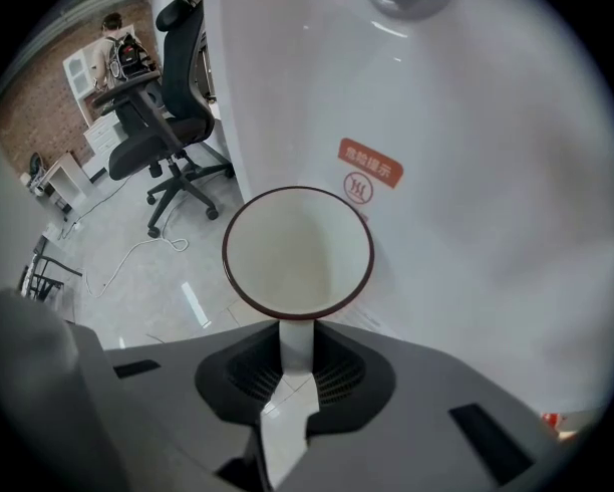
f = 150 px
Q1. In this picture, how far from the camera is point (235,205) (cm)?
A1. The camera is 84 centimetres from point (235,205).

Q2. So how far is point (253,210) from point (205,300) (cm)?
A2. I get 67 centimetres.

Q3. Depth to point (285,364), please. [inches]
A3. I'd say 4 inches.

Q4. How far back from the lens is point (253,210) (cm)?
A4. 10 centimetres or so.

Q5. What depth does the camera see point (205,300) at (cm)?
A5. Somewhere near 56 centimetres.

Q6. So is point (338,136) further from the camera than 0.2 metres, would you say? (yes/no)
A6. No

